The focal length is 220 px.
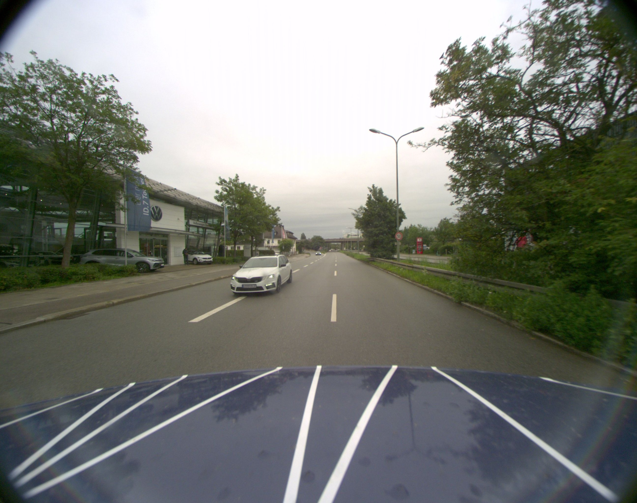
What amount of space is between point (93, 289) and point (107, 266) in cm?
497

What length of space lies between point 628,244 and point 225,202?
3075 cm

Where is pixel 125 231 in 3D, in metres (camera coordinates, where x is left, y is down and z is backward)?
(11.97, -1.36, -13.76)

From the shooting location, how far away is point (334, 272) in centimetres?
1609

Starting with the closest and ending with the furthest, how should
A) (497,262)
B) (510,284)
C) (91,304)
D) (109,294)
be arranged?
(510,284), (497,262), (91,304), (109,294)

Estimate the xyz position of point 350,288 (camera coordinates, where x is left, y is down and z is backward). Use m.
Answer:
(-1.30, 1.48, -9.48)

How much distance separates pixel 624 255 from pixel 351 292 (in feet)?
22.5

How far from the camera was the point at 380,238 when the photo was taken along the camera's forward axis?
21.0 meters

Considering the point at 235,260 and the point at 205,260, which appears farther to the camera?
the point at 235,260

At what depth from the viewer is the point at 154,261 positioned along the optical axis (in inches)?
625

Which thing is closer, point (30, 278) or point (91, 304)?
point (91, 304)

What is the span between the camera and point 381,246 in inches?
847

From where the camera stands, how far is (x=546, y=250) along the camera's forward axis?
154 inches

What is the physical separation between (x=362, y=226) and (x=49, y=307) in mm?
22768

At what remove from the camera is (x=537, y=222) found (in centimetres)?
444

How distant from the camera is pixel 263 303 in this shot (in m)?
7.48

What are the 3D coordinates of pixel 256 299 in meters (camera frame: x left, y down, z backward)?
(2.29, 1.65, -8.08)

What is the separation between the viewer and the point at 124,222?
13.7 metres

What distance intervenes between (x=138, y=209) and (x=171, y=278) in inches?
197

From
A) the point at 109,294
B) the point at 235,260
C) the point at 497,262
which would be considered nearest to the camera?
the point at 497,262

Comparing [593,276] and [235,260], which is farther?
[235,260]

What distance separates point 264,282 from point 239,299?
117 centimetres

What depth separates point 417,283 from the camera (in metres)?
9.24
